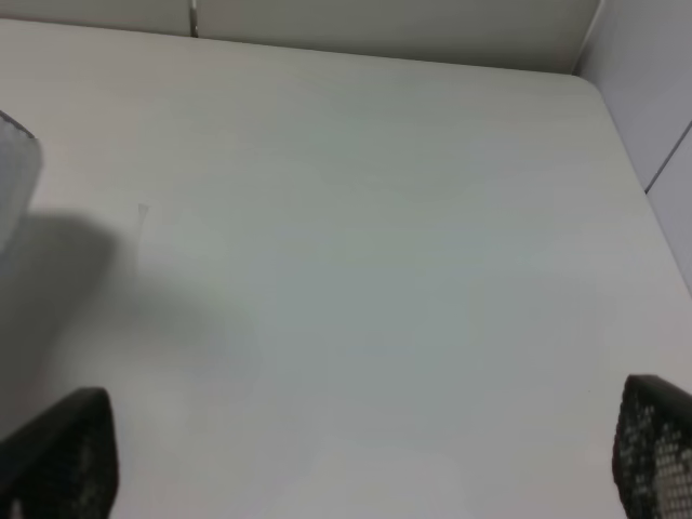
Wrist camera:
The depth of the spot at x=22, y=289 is 43.7 cm.
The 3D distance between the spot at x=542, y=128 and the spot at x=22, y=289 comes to 46.3 cm.
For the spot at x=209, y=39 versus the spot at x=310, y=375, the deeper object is the spot at x=209, y=39.
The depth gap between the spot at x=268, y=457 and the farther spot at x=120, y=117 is 17.1 cm.
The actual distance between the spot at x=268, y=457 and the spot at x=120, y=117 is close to 32.5 cm.
